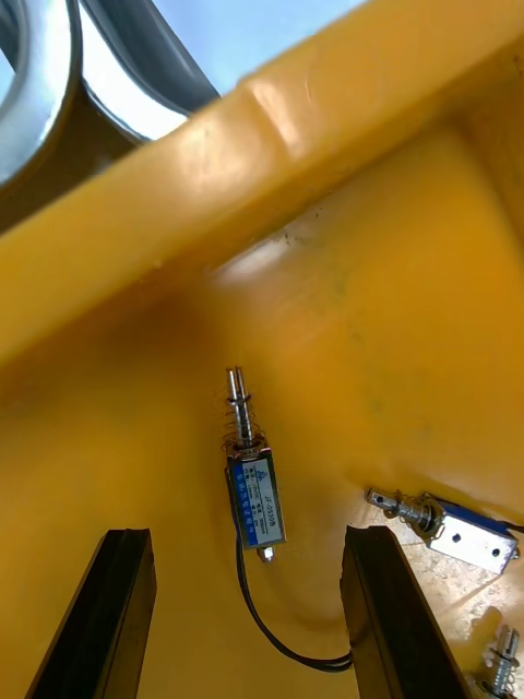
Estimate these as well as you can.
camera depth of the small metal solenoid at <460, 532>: 13.5 centimeters
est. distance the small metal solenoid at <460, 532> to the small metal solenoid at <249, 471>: 7.1 centimeters
